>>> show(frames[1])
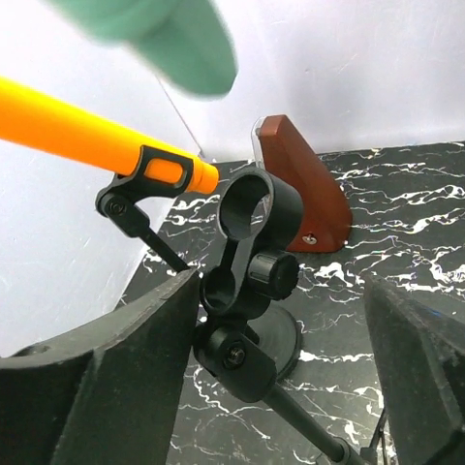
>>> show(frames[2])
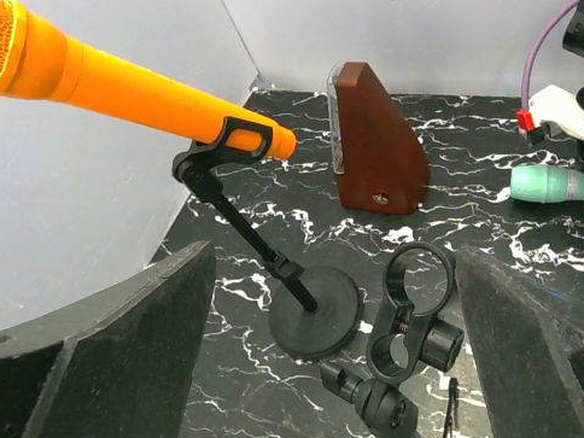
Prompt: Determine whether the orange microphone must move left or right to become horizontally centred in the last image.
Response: right

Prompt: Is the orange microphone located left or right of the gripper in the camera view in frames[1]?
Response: left

